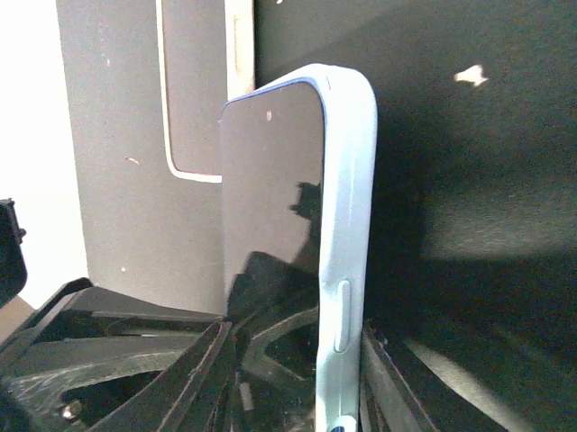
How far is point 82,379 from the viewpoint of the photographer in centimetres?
13.2

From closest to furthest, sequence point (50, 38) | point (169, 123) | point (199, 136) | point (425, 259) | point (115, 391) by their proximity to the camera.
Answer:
point (425, 259) < point (115, 391) < point (199, 136) < point (169, 123) < point (50, 38)

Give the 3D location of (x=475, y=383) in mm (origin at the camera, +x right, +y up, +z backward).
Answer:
(47, -41, -87)

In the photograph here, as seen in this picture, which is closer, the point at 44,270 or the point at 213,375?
the point at 213,375

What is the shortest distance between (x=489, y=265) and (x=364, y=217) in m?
0.03

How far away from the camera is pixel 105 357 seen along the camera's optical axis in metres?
0.13

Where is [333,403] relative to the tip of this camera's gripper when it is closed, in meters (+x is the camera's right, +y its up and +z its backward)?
(0.009, -0.011, 0.012)

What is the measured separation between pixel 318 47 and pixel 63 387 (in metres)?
0.15

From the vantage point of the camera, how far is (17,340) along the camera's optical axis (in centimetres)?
14.7

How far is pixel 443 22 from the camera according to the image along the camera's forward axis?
0.270 feet

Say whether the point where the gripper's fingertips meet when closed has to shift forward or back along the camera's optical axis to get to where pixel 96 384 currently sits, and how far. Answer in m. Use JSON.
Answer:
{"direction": "forward", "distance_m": 0.049}

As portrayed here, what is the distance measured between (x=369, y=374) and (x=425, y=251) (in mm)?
35

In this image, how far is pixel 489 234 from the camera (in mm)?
80

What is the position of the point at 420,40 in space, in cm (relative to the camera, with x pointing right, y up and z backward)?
(3.4, 4.4, -8.7)

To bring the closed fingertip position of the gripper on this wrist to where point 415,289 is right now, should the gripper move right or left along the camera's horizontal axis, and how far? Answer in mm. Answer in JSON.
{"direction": "right", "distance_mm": 33}

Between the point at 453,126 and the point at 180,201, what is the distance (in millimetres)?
174

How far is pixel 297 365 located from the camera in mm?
91

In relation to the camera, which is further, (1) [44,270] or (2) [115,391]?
(1) [44,270]

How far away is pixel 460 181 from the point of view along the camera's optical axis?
83 mm

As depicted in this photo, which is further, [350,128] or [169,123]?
[169,123]

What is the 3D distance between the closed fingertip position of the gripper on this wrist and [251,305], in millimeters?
22

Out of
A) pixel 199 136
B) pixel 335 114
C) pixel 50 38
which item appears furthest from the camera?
pixel 50 38

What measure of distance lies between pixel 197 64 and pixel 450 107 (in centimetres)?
13.3

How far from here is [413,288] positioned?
9.7 cm

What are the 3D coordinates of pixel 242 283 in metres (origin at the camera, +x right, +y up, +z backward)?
(-0.014, -0.023, -0.120)

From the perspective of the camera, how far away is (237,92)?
14.2cm

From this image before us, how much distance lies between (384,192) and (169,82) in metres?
0.16
